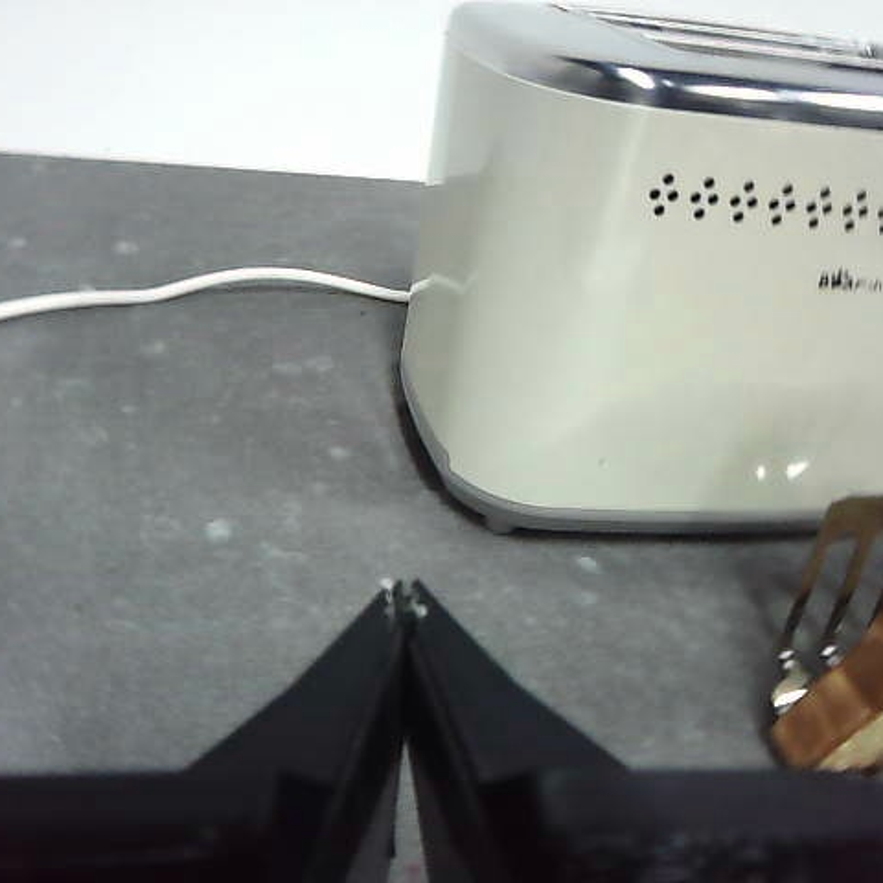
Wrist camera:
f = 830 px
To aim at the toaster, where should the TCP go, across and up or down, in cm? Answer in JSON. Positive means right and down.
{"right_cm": 9.7, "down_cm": -1.4}
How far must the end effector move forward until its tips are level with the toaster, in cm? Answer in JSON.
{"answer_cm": 16.2}
